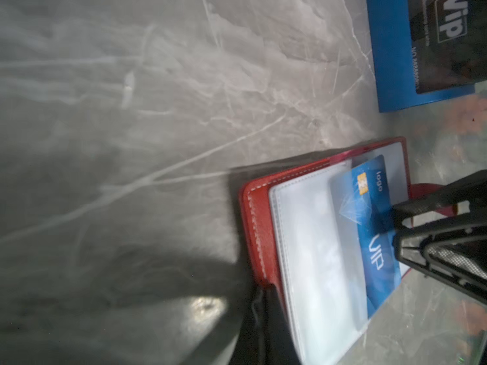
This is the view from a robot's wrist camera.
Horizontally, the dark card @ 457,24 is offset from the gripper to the right.
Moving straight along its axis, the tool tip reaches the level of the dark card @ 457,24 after 10.3 centimetres.
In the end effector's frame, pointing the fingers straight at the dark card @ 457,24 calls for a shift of 12.1 centimetres right and 10.3 centimetres up.
